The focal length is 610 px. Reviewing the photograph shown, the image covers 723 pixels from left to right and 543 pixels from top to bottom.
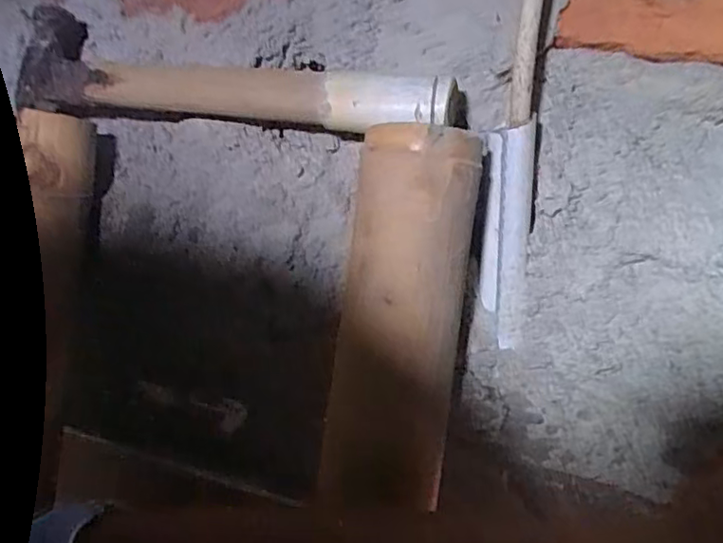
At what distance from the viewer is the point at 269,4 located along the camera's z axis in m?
0.371

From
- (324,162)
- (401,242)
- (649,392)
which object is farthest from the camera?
(324,162)

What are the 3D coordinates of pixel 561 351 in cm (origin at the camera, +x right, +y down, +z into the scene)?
(11.5, 4.6, 34.9)

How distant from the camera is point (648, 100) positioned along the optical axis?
1.077 ft

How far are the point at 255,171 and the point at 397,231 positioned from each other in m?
0.118

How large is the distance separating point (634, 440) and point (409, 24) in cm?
26.7

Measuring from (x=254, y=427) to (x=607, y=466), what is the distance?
0.228 m

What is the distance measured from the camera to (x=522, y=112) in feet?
1.064

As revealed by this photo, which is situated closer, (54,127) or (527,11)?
(527,11)

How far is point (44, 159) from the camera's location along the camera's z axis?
36.2 cm

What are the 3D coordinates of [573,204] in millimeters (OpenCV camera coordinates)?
(119, -38, 341)

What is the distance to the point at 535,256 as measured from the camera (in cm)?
34.6

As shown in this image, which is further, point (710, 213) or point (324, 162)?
point (324, 162)

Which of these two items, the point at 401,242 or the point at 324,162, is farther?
the point at 324,162

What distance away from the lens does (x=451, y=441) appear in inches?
14.30

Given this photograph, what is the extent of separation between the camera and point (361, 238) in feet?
1.042

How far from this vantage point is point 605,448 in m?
0.340

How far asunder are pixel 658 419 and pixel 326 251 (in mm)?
216

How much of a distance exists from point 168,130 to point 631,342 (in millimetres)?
324

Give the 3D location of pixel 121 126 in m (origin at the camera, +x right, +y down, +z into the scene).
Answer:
(-0.168, -0.102, 0.426)

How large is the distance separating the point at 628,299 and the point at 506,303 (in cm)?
6.8

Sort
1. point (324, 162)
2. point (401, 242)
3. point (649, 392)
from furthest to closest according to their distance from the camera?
point (324, 162), point (649, 392), point (401, 242)

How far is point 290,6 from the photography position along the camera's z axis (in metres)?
0.372
